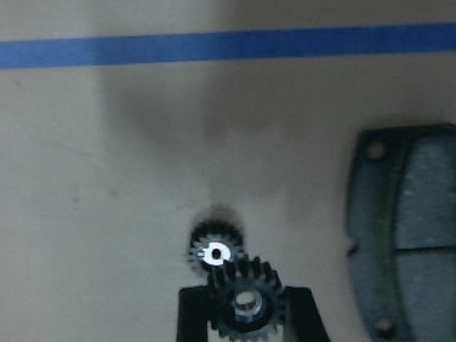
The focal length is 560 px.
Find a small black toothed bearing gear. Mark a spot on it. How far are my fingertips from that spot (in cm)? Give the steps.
Where the fingertips would meet: pixel (244, 322), depth ~ 16.0 cm
Small black toothed bearing gear: pixel (244, 288), depth ~ 14.6 cm
Forward = object depth - fingertip depth = 14.6 - 16.0 = -1.4 cm
Right of the fingertips ~ -0.1 cm
Down from the fingertips ~ -1.4 cm
Straight-line distance = sqrt(forward**2 + right**2 + down**2) = sqrt((-1.4)**2 + (-0.1)**2 + (-1.4)**2) = 2.0 cm
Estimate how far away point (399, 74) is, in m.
0.192
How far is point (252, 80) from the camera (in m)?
0.195
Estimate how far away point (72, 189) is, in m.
0.207
